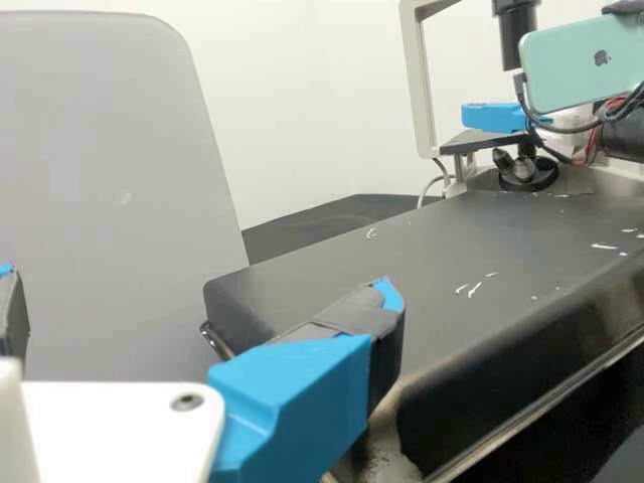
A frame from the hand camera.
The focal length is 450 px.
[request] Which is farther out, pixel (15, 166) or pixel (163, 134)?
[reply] pixel (163, 134)
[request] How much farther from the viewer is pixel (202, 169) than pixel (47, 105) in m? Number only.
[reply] 0.082
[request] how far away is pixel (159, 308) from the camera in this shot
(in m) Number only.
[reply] 0.458
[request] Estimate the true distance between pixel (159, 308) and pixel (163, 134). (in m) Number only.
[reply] 0.175
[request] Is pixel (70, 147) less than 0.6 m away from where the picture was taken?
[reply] Yes
